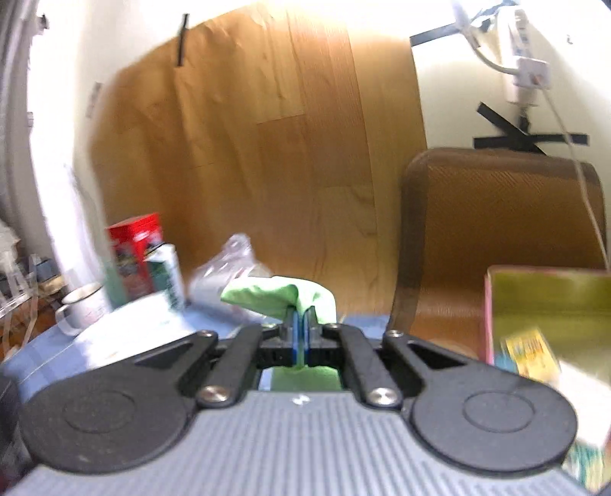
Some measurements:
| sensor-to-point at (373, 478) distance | 3 centimeters. |
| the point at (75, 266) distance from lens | 66 centimeters. |
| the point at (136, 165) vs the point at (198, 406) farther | The point at (136, 165). |
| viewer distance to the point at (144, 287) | 53 centimeters. |
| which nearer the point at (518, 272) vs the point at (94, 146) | The point at (518, 272). |
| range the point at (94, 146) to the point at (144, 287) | 46 centimeters. |
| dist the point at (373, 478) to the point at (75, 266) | 92 centimeters. |
